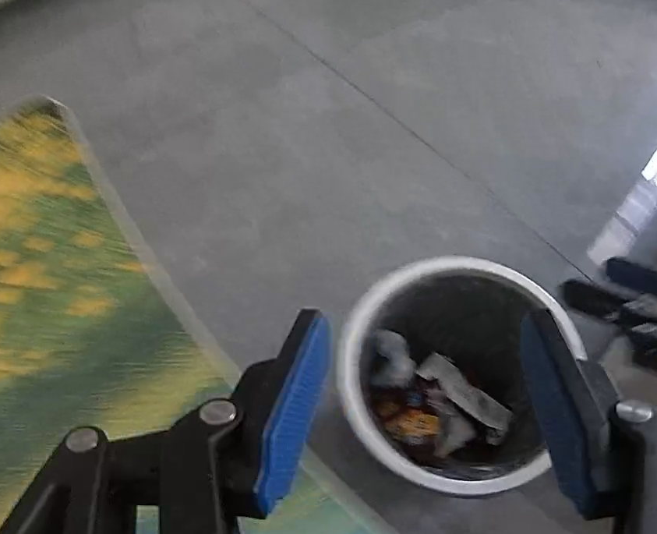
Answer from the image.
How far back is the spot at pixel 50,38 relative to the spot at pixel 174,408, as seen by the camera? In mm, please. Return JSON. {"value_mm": 918}
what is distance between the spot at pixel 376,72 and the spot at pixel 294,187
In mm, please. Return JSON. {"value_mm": 396}
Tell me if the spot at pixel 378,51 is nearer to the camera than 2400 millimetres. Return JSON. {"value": true}
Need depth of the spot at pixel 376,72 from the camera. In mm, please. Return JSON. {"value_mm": 1061}
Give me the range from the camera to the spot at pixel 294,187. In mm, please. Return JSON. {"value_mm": 882}
